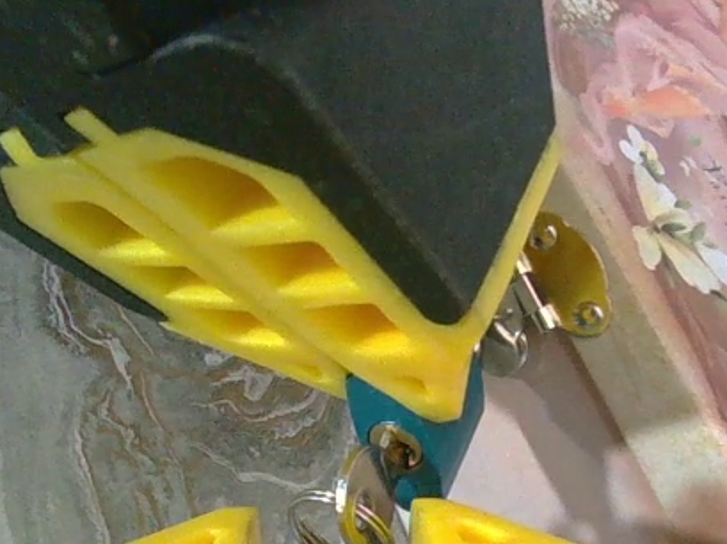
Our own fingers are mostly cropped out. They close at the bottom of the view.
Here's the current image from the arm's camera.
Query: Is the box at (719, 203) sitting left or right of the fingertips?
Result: Looks like right.
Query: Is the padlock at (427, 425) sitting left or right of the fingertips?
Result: Looks like right.
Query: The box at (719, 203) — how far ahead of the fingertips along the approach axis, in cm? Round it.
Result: Looks like 7 cm.
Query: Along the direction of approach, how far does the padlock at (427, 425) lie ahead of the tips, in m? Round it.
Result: Around 0.01 m forward.
